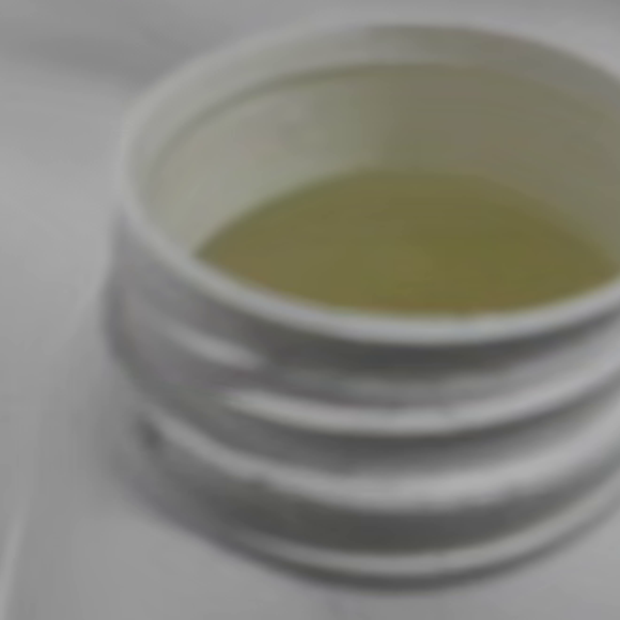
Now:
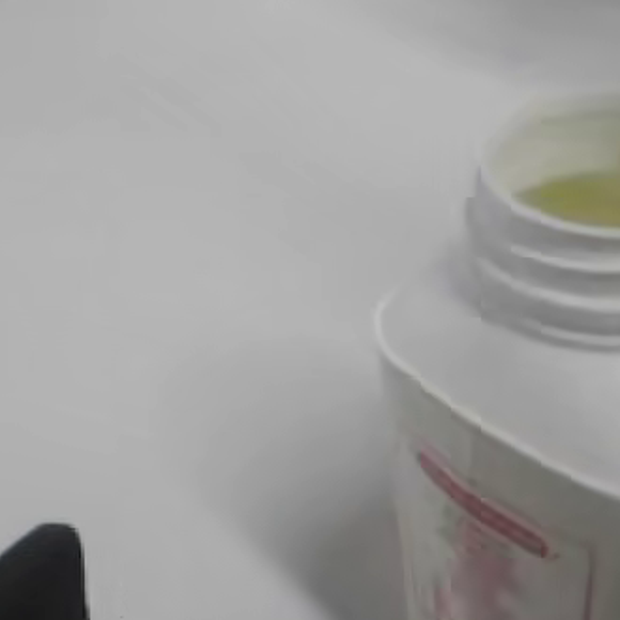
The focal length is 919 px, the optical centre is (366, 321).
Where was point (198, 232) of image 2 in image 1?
out of view
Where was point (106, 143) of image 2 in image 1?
out of view
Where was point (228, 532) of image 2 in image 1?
out of view
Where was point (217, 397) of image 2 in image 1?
out of view
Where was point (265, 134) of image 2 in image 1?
out of view
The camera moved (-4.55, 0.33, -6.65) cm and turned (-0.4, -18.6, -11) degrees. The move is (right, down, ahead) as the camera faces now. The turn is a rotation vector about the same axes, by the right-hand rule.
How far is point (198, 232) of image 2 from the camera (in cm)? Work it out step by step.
Match in image 1: out of view, so can't triangulate
Estimated depth ~ 30.0 cm
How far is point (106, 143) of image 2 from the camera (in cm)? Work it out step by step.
Match in image 1: out of view, so can't triangulate
Estimated depth ~ 33.2 cm
